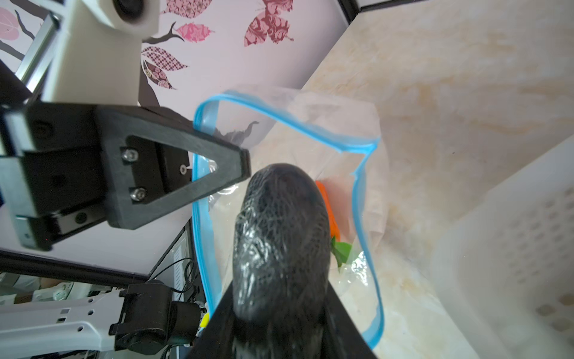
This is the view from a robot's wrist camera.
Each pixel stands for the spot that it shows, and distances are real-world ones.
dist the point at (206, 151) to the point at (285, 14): 0.569 m
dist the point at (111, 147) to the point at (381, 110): 0.371 m
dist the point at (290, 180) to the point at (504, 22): 0.415 m
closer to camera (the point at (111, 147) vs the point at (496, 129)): the point at (111, 147)
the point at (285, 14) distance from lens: 0.530 m
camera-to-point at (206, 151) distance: 0.106 m
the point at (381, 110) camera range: 0.348 m
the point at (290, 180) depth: 0.076 m
